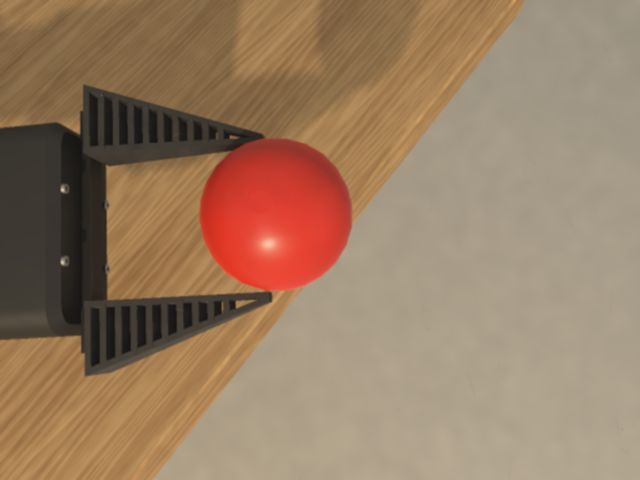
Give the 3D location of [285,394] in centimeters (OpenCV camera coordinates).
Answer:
(-6.0, 26.8, 119.9)

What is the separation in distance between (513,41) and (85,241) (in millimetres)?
1394

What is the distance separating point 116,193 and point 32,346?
0.12 m

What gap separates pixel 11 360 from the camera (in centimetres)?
45.2

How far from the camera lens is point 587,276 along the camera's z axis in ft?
4.14

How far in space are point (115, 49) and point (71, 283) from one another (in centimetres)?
31.6

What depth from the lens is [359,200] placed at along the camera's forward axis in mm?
499

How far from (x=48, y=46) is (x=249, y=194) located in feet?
1.26

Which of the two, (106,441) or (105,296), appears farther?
(106,441)

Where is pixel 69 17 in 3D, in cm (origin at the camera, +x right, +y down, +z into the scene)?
(-21.7, -19.3, 60.0)

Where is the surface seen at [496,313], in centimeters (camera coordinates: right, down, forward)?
(31.7, 13.2, 124.0)

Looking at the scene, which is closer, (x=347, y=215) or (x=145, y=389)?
(x=347, y=215)

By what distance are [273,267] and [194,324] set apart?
0.05m

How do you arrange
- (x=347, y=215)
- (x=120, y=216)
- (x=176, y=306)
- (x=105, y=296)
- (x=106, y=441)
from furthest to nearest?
(x=120, y=216), (x=106, y=441), (x=105, y=296), (x=176, y=306), (x=347, y=215)

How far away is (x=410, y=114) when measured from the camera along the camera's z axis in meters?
0.52

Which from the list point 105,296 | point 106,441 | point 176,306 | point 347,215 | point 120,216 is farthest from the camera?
point 120,216

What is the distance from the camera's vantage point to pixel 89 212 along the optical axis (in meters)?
0.34

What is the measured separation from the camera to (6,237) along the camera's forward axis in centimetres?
31.5

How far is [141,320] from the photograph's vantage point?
32.5 cm

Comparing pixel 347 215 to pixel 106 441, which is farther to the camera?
pixel 106 441

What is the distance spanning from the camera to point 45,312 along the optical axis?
1.012 ft

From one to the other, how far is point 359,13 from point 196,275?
0.869 feet

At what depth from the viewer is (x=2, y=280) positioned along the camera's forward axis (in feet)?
1.03
